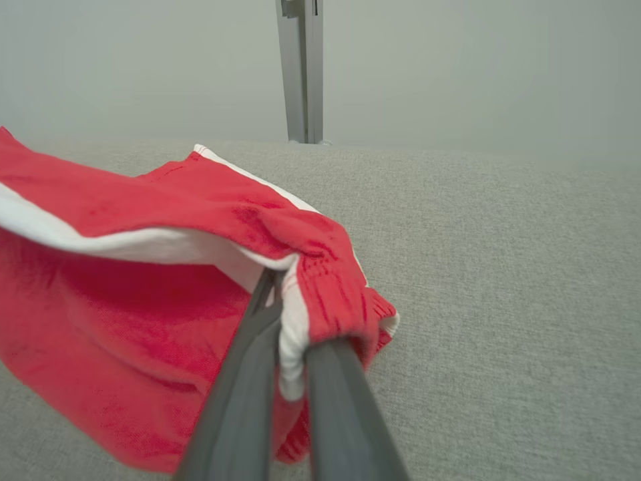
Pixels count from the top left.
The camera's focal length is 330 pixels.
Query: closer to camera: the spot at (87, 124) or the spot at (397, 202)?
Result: the spot at (397, 202)
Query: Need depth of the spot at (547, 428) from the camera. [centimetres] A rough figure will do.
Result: 16 centimeters
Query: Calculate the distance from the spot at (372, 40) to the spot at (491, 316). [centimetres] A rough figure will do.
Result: 53 centimeters
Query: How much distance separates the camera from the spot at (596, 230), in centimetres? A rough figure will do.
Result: 27 centimeters
